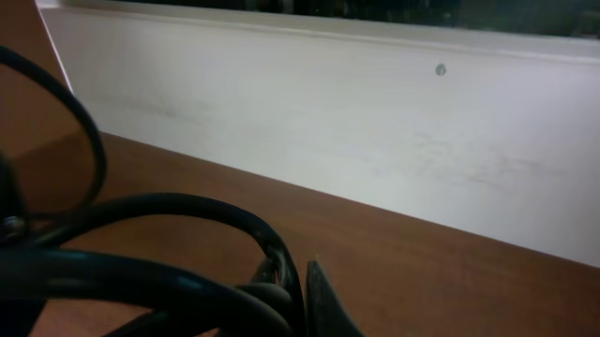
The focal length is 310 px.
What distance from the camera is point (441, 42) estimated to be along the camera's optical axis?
509 millimetres

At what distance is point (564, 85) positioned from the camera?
47.0 centimetres

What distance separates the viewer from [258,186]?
78.3 cm

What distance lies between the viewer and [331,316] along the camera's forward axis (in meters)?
0.061

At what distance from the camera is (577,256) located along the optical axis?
1.944 feet

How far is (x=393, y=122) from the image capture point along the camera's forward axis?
607mm

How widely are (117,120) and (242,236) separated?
62.5 cm

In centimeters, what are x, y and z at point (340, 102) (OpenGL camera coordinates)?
(8.9, 13.4, -63.1)

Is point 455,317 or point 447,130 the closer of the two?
point 455,317

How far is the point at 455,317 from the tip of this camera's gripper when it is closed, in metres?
0.523

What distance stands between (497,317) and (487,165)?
0.266m

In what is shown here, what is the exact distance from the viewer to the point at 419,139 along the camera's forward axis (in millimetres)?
601

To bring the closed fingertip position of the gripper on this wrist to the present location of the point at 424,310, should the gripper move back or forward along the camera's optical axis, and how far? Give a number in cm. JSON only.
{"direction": "forward", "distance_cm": 41.2}

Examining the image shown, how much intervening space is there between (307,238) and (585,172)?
50.5 cm

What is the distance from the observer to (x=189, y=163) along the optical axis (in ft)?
2.840

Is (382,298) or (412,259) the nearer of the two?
(382,298)

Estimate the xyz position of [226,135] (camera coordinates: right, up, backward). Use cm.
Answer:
(-18.7, 8.4, -80.1)

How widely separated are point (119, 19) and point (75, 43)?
8.53 inches

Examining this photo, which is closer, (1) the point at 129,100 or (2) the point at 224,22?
(2) the point at 224,22

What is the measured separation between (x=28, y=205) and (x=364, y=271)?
2.519 feet

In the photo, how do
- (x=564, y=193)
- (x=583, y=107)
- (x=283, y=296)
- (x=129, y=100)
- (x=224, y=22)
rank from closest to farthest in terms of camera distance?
(x=283, y=296)
(x=583, y=107)
(x=564, y=193)
(x=224, y=22)
(x=129, y=100)

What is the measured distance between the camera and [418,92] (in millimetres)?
559

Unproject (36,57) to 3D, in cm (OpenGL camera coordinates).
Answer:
(-76.2, 32.0, -87.8)

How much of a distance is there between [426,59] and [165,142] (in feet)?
2.430

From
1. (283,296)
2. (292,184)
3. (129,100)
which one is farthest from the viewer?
(129,100)

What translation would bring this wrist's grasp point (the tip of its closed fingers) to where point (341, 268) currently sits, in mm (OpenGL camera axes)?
(84, -156, -481)

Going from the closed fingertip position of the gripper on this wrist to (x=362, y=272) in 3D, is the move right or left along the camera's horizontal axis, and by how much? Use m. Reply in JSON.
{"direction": "right", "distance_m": 0.121}
